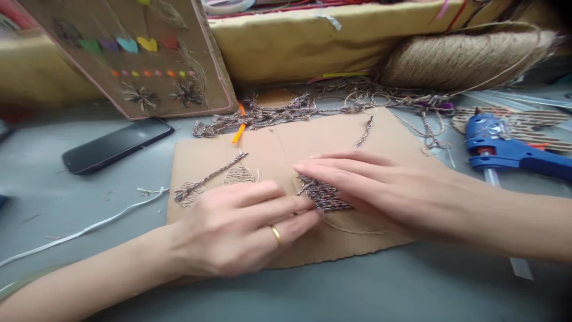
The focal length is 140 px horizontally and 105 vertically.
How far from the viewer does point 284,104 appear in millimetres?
245

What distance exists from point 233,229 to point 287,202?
39mm

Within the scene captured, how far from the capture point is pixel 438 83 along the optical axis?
0.22 meters

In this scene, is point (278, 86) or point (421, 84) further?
point (278, 86)

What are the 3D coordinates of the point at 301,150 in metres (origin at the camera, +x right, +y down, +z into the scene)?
(0.021, -0.020, 0.191)

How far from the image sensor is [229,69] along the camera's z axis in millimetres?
237

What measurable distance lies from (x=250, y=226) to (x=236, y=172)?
0.352 feet

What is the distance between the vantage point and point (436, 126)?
0.21m

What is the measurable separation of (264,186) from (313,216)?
0.05 m

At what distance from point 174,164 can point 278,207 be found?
0.606 ft

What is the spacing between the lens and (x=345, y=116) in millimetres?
219

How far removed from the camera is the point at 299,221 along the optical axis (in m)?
0.10

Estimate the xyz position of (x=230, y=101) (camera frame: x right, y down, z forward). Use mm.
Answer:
(-95, -135, 241)

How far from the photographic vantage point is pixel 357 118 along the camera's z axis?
216 mm

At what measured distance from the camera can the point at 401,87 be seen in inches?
9.55

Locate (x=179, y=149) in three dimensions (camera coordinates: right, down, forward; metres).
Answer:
(-0.156, -0.023, 0.206)

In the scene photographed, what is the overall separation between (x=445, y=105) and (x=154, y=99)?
0.46 metres

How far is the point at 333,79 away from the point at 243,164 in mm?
288

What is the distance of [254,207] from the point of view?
9.2 cm
